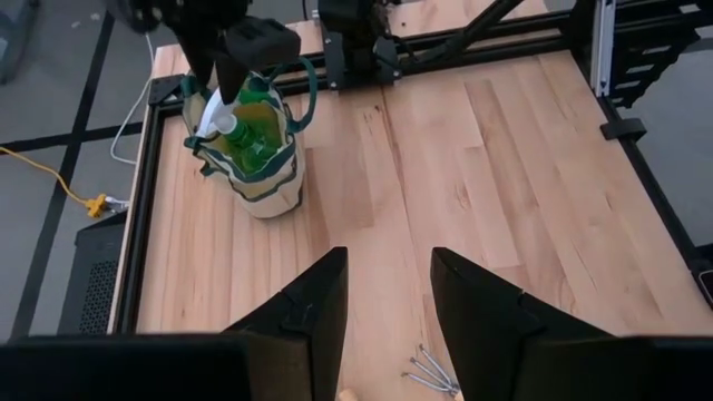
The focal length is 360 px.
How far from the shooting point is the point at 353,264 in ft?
1.619

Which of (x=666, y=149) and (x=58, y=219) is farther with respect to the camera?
(x=58, y=219)

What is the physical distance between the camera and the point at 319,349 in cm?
6.7

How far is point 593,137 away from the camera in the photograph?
1.778ft

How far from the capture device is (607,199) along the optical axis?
49.9cm

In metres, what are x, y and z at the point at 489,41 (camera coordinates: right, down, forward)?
(0.229, -0.285, 0.631)

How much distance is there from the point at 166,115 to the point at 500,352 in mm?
704

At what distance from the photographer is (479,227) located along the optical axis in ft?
1.635

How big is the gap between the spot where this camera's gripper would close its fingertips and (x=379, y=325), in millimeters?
372

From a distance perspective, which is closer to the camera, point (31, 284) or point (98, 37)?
point (31, 284)

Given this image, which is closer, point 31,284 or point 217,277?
point 217,277

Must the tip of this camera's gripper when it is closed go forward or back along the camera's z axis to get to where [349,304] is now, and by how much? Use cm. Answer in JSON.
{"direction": "forward", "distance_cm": 36.1}

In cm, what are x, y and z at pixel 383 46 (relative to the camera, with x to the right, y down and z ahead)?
(4.2, -26.9, 61.4)

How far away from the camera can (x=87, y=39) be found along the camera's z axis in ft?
6.884

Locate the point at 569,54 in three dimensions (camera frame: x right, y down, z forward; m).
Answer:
(0.362, -0.258, 0.614)

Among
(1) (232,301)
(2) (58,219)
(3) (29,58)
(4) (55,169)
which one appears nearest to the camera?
(1) (232,301)

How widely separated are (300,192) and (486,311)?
47.3cm

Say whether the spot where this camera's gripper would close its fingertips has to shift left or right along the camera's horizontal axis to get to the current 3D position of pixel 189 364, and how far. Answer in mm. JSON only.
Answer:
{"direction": "left", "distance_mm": 27}

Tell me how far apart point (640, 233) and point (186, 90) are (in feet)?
2.032

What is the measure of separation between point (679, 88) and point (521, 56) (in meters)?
1.411

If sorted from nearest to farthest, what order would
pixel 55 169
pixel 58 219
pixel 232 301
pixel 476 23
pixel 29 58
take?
pixel 232 301, pixel 476 23, pixel 58 219, pixel 55 169, pixel 29 58

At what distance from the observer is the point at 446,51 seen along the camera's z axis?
0.596m

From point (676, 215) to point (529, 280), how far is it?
0.224 meters

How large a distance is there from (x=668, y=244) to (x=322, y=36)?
62.4 centimetres

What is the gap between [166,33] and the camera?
80.71 inches

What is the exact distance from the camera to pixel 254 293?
1.604 feet

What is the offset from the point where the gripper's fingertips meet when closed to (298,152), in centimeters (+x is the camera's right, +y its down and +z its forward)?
(-8.8, -8.5, 34.9)
